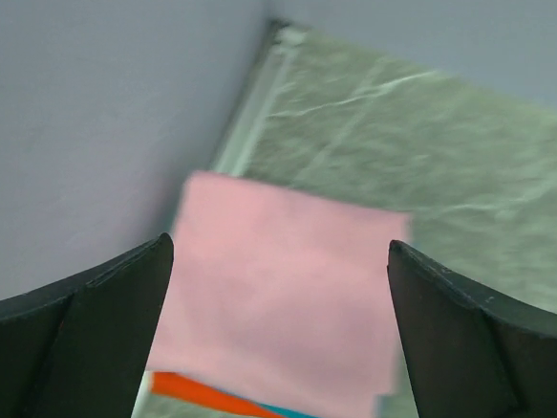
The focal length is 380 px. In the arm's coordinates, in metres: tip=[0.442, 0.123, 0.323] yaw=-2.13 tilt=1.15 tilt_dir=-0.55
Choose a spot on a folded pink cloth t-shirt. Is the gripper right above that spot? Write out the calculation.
Folded pink cloth t-shirt: at (286, 287)
Going straight down, the gripper lands at: (290, 282)
Offset right in the image: about -0.005 m
Offset up in the image: about -0.005 m
Image right, in the arm's axes = (cos(yaw), sin(yaw)) = (cos(-2.13), sin(-2.13)) = (-0.531, -0.848)
Image up, in the arm's axes = (-sin(yaw), cos(yaw)) = (0.848, -0.531)
Move = offset right * image right + offset up * image up = -0.005 * (-0.531, -0.848) + (-0.005) * (0.848, -0.531) = (-0.002, 0.007) m
New position = tip + move = (0.442, 0.123) + (-0.002, 0.007) = (0.440, 0.130) m
Length of the move = sqrt((-0.002)^2 + 0.007^2) = 0.007 m
Lined up (within 0.02 m)? 0.007 < 0.02, so yes
